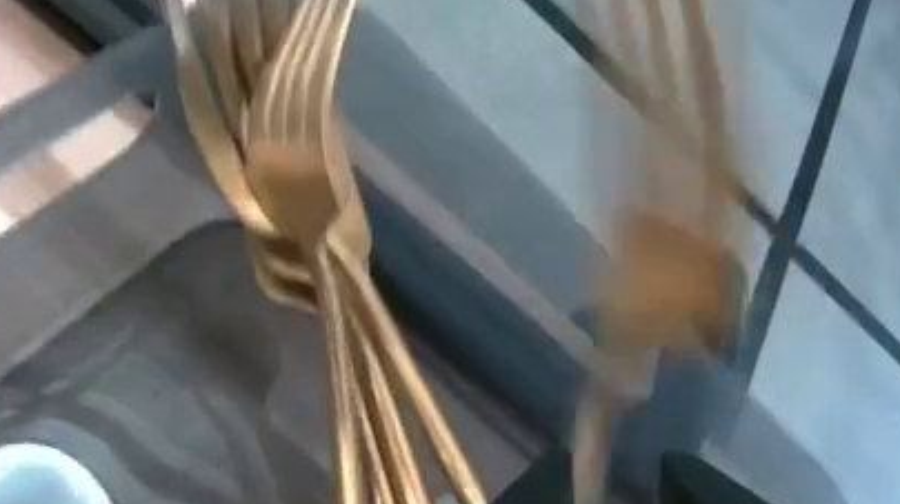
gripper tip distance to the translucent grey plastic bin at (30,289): 16 centimeters
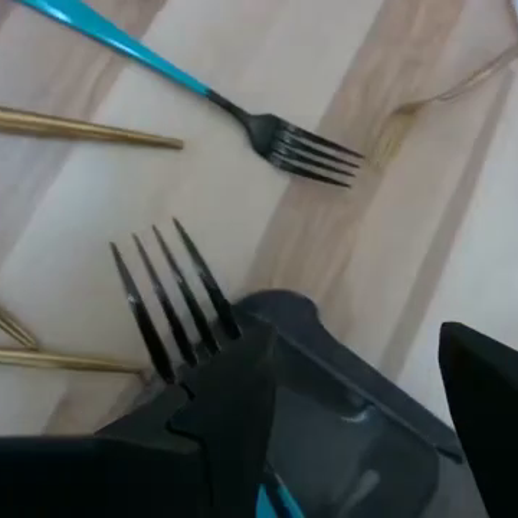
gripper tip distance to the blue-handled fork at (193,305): 12 centimeters
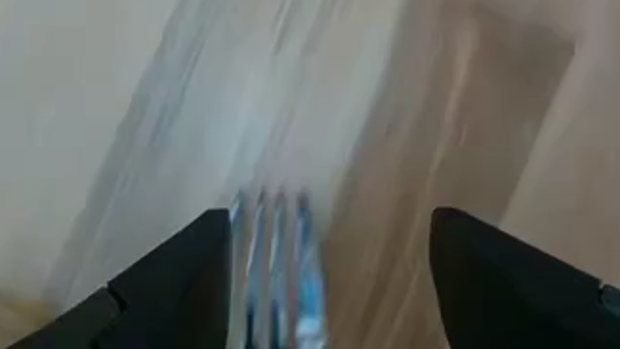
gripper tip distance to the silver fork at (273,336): 4 centimeters
